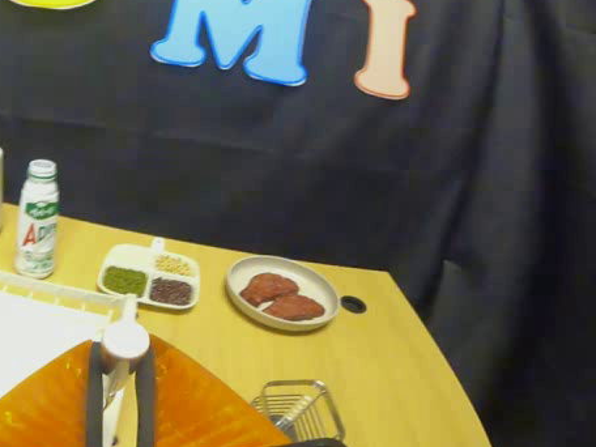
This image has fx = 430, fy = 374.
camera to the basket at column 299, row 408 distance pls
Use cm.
47.1 centimeters.
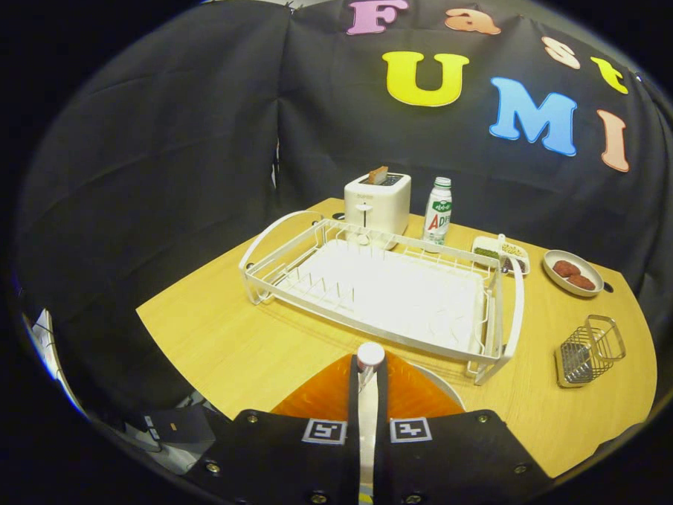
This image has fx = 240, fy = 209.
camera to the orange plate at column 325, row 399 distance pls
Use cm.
8.5 centimeters.
